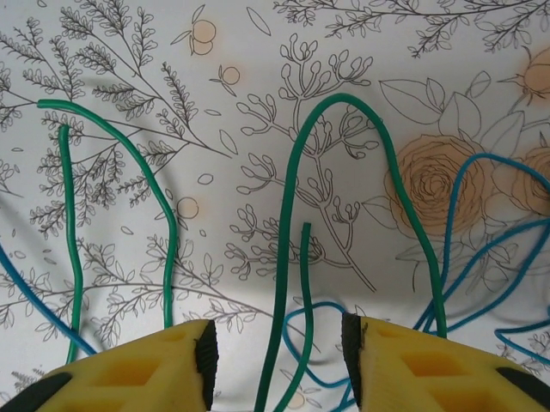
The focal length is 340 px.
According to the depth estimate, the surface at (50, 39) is 0.136 m from the camera.
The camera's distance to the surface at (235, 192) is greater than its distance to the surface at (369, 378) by 0.060 m.
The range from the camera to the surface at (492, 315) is 0.128 m.
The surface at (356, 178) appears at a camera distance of 0.129 m.
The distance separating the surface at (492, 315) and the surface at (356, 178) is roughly 0.074 m.
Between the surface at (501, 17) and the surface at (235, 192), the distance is 0.117 m.
